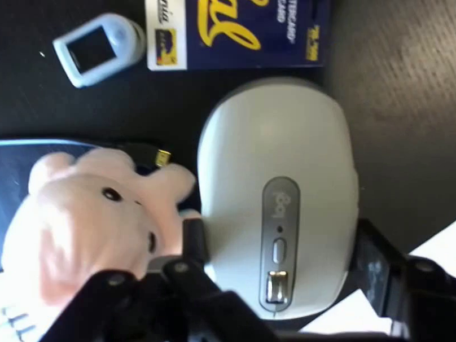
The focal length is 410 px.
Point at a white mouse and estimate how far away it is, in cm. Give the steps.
Location: (277, 174)
Edge pixels: (269, 79), (289, 318)
Size in the image = √((289 − 269)² + (318 − 79)²) = 240 px
Physical size ≈ 9.4 cm
Depth = focal length × physical size / size in the image = 410 × 9.4 / 240 = 16.1 cm
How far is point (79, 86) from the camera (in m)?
0.313
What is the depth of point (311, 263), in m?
0.158
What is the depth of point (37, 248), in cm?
24.9
